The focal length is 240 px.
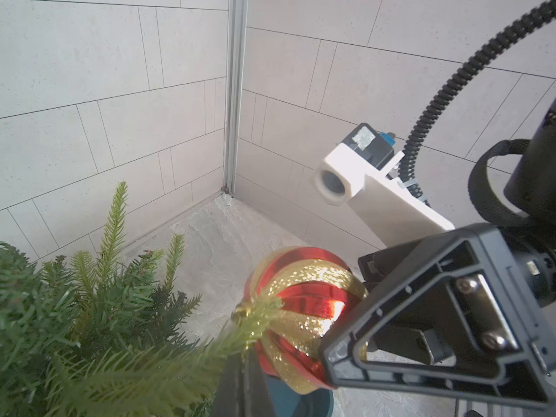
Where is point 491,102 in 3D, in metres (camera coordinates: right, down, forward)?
(0.344, -0.162, 0.455)

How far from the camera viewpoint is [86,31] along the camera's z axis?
13.75 inches

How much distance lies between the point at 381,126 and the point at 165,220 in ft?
1.88

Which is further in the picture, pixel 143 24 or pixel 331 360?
pixel 143 24

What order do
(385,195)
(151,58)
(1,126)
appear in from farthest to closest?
(151,58) → (1,126) → (385,195)

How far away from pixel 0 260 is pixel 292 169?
2.072 ft

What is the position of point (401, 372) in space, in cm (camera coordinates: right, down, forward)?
(5.3, 6.8, 11.3)

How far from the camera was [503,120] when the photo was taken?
458 millimetres

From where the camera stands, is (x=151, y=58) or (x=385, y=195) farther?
(x=151, y=58)

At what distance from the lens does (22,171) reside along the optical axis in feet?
1.14

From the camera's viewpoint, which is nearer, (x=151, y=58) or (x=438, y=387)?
(x=438, y=387)

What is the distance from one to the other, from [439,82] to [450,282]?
1.522 feet

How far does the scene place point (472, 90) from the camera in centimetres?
45.9

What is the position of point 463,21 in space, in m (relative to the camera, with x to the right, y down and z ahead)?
(0.284, -0.272, 0.430)

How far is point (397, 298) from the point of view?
123 millimetres

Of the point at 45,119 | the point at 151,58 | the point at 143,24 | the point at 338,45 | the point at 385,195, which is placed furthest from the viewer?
the point at 338,45

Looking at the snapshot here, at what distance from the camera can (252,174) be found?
0.77 meters

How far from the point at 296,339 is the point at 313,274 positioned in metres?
0.03

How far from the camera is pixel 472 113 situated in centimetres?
47.2

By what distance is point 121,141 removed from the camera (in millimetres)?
459

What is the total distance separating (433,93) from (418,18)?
0.389 ft

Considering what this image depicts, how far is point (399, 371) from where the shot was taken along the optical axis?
0.368 feet

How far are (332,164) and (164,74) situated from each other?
0.47m
